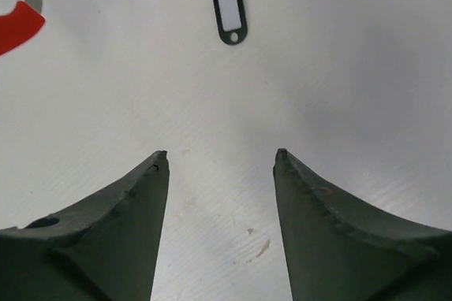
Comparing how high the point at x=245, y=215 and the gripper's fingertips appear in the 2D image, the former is lower.
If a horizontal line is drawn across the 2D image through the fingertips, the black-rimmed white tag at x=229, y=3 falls above it.
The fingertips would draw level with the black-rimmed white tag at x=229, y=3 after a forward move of 0.146 metres.
